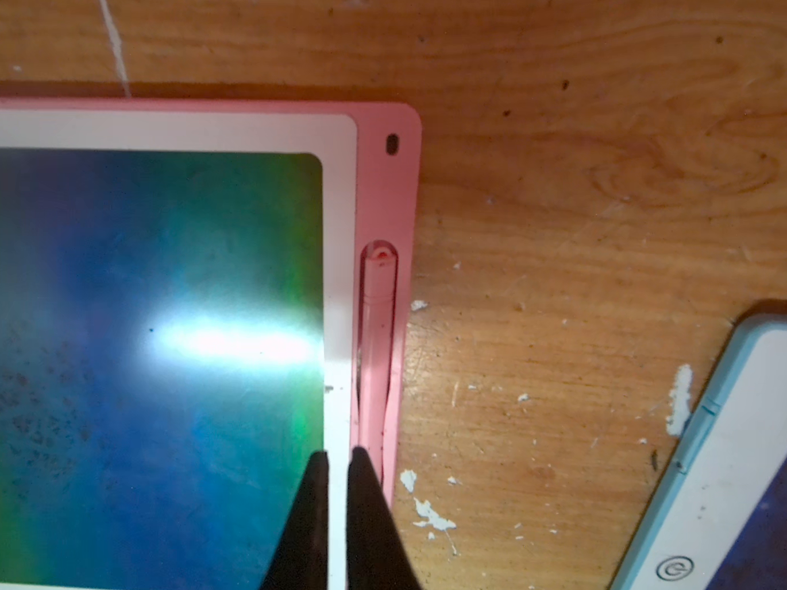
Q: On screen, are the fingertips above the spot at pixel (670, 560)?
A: Yes
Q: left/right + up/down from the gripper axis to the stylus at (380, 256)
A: Right: 10 mm; up: 38 mm
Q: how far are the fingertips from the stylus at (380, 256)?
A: Approx. 53 mm
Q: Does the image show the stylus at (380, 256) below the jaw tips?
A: No
